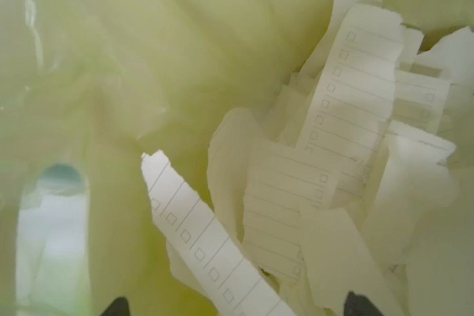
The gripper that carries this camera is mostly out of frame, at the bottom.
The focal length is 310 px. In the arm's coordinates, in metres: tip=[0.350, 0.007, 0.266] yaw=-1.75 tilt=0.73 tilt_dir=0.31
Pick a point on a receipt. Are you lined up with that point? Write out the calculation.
Receipt: pixel (291, 177)
Where the gripper would land, going straight down: (308, 252)
Offset right in the image: about -0.008 m
Offset up in the image: about 0.044 m
Image right, in the arm's axes = (cos(yaw), sin(yaw)) = (cos(-1.75), sin(-1.75)) = (-0.178, -0.984)
Image up, in the arm's axes = (-sin(yaw), cos(yaw)) = (0.984, -0.178)
Move = offset right * image right + offset up * image up = -0.008 * (-0.178, -0.984) + 0.044 * (0.984, -0.178) = (0.045, 0.000) m
Target = tip + move = (0.350, 0.007) + (0.045, 0.000) = (0.395, 0.007) m
Distance to move = sqrt(0.045^2 + 0.000^2) = 0.045 m
Lined up (within 0.02 m)? 0.045 >= 0.02, so no
